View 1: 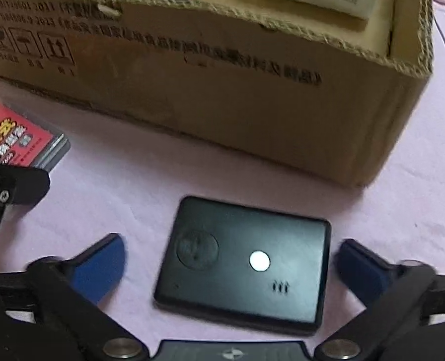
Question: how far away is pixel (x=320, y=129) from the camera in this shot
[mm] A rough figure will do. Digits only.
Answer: 140

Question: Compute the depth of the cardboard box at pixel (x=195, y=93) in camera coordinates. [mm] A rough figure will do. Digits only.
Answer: 151

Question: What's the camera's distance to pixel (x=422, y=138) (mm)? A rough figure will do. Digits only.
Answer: 186

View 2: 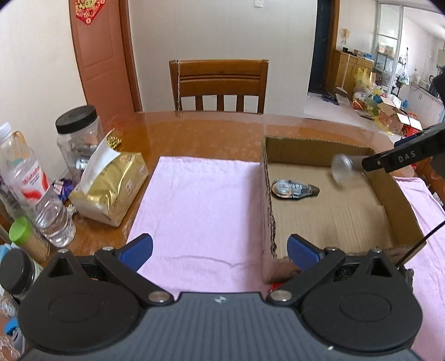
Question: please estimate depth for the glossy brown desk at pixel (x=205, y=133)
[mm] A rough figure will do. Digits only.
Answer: 503

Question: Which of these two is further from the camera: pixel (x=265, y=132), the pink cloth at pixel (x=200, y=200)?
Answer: pixel (x=265, y=132)

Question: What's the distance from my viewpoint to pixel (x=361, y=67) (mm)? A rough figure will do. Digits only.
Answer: 2542

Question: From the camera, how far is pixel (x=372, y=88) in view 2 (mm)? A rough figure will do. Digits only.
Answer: 2553

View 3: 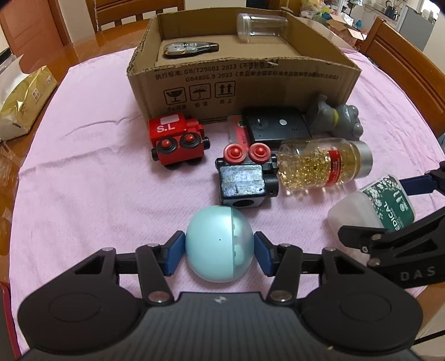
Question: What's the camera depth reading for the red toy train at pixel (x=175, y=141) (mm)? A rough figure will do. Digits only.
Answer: 172

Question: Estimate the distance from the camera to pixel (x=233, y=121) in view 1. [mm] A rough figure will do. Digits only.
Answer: 156

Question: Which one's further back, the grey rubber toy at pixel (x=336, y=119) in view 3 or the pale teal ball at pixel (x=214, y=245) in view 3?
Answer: grey rubber toy

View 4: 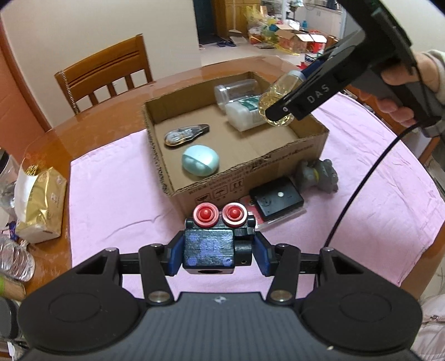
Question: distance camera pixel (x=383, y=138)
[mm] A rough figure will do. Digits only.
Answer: 362

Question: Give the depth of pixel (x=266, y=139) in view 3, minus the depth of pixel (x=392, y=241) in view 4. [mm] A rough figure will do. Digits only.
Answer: -53

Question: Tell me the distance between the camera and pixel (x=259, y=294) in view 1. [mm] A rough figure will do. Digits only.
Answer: 138

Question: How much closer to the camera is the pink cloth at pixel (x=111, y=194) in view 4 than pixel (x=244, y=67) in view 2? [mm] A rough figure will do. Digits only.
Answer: 376

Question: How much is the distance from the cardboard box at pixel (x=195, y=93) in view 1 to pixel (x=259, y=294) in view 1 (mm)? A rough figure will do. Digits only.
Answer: 85

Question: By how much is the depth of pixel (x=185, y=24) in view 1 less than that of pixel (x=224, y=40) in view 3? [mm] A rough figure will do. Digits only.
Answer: 180

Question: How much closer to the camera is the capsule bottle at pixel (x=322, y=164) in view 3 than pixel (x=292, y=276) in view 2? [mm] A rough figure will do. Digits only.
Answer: 66

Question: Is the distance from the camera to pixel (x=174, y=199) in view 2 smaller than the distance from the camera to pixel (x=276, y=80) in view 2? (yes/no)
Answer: Yes.

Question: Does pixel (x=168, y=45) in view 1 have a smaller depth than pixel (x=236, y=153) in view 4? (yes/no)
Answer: Yes.

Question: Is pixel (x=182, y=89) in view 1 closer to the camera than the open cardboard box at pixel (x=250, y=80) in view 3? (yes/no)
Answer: Yes.

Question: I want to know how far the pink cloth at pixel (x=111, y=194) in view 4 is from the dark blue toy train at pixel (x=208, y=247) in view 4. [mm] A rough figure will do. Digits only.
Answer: 268

